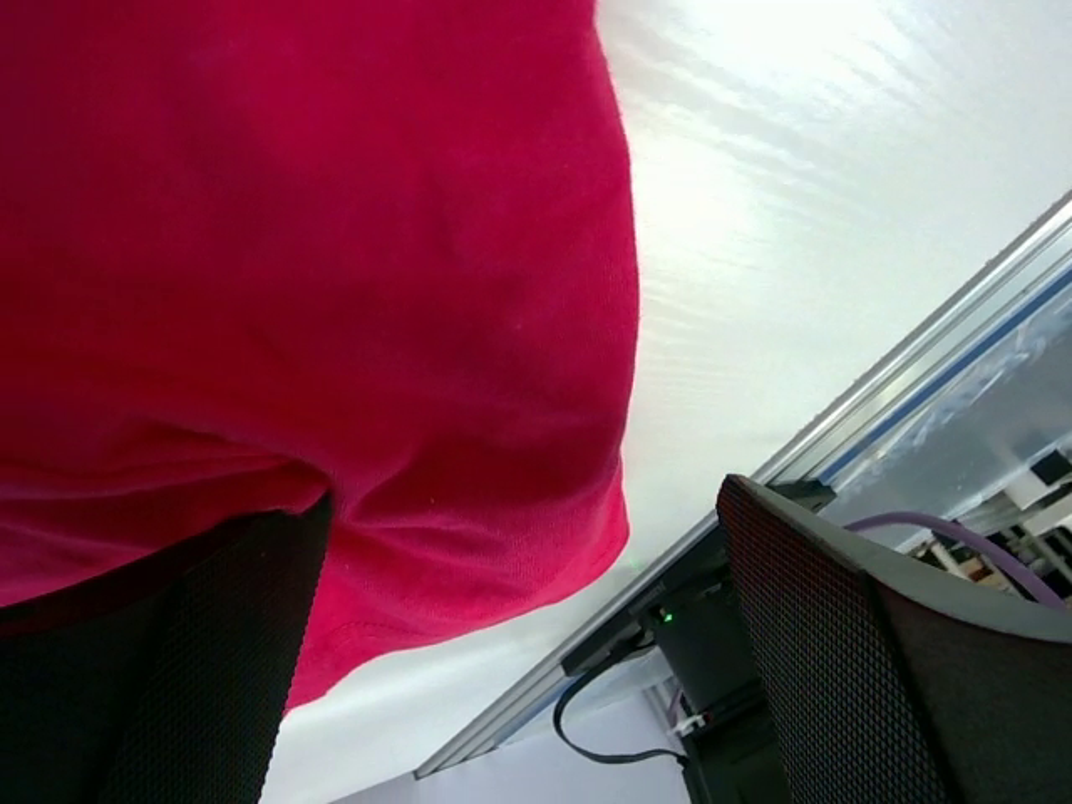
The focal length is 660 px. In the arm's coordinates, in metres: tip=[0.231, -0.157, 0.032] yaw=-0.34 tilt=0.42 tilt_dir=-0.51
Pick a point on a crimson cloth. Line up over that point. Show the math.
Crimson cloth: at (319, 255)
Where the gripper would land: (522, 486)
Error right in the picture ≈ -0.027 m
Error up in the picture ≈ 0.066 m
Picture right, in the arm's axes = (cos(yaw), sin(yaw)) = (cos(-0.34), sin(-0.34)) = (0.943, -0.333)
Picture up, in the arm's axes = (-sin(yaw), cos(yaw)) = (0.333, 0.943)
Move = error right × picture right + error up × picture up = -0.027 × (0.943, -0.333) + 0.066 × (0.333, 0.943) = (-0.003, 0.071) m
Target = tip + move = (0.231, -0.157) + (-0.003, 0.071) = (0.228, -0.086) m
Distance to move = √((-0.003)² + 0.071²) = 0.071 m
Lined up before the move (within 0.02 m)? 0.071 ≥ 0.02, so no
